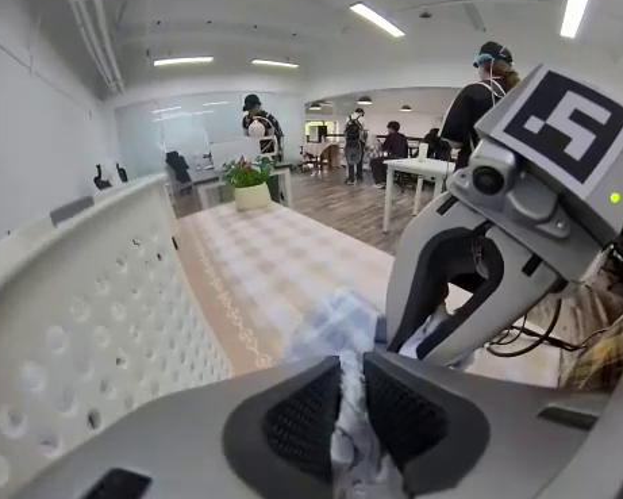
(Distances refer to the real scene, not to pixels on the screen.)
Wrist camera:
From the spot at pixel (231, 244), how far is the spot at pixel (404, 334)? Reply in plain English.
It's about 45 cm.
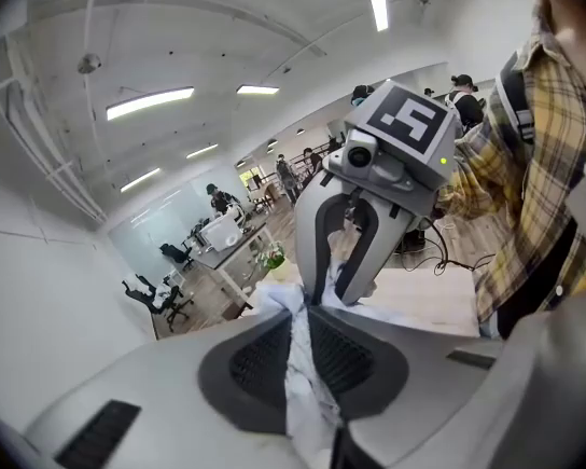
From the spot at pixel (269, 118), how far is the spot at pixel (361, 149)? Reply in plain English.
It's about 508 cm.
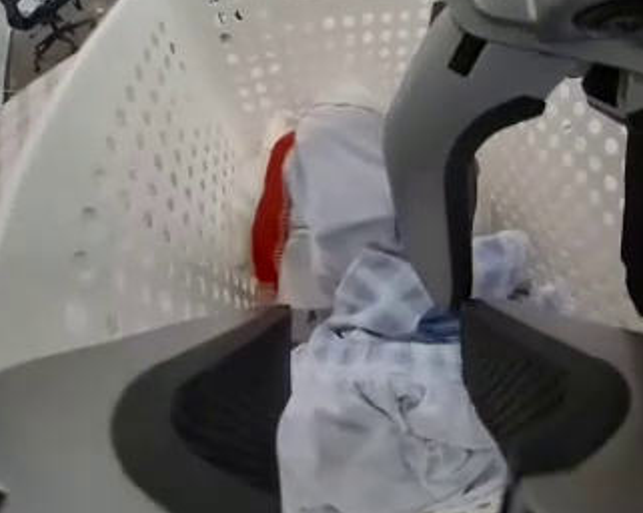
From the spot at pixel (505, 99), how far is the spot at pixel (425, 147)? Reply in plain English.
It's about 3 cm.
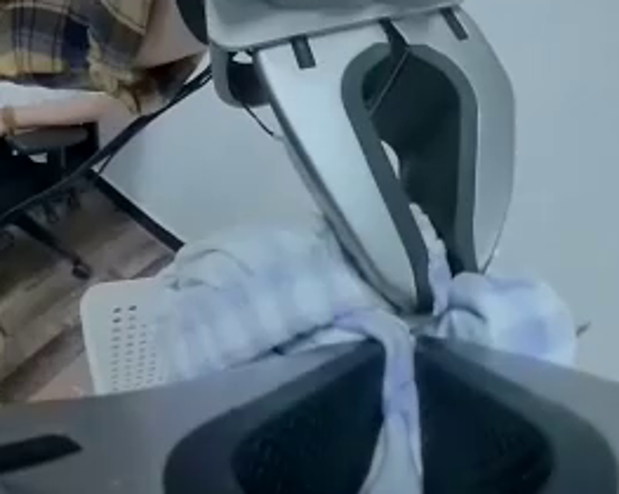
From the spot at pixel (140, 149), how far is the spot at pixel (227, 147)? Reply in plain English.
It's about 48 cm.
